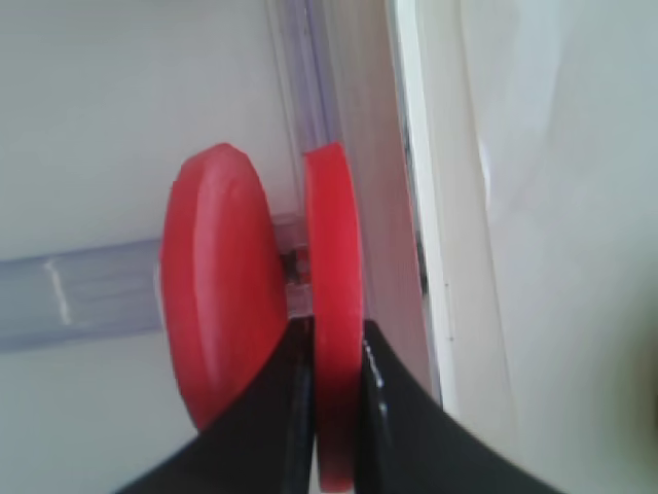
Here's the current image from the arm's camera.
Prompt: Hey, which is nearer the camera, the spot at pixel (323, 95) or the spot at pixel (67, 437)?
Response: the spot at pixel (323, 95)

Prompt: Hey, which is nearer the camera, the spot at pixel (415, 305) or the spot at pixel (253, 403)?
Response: the spot at pixel (253, 403)

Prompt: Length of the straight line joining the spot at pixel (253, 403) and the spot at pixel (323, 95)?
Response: around 0.113 meters

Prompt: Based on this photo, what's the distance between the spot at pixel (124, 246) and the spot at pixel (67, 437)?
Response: around 0.080 meters

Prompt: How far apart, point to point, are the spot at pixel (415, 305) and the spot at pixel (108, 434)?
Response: around 0.126 meters

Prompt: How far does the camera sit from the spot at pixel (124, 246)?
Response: around 0.179 meters

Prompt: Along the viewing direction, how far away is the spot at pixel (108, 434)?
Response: around 0.193 meters

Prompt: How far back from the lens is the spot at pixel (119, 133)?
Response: around 0.173 meters

